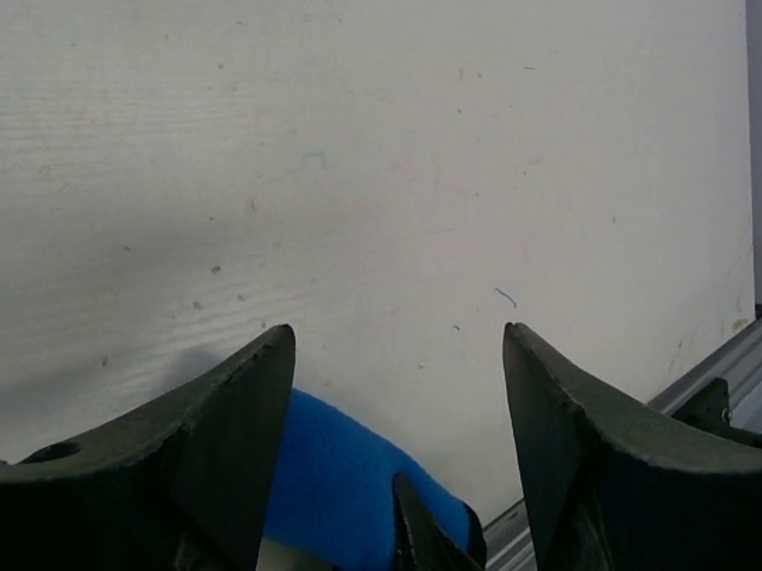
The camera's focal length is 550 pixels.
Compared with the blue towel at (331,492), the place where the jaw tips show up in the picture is higher.
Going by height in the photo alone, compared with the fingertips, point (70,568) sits lower.
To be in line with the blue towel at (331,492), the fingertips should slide 3.0 centimetres to the left.
